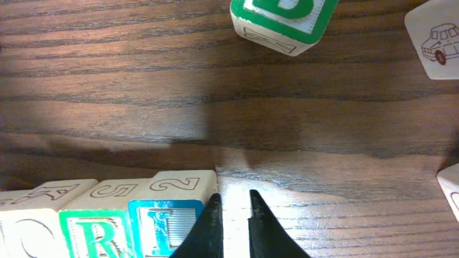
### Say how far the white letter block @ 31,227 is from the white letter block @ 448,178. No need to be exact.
18 centimetres

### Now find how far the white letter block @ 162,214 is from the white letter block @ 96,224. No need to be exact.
3 centimetres

